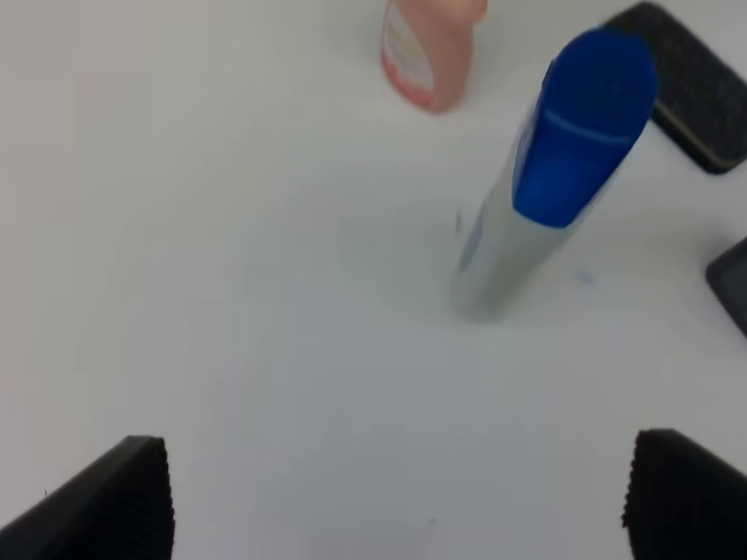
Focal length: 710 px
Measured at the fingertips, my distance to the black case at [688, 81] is thirty-four centimetres.
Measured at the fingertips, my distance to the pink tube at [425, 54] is twenty-seven centimetres.
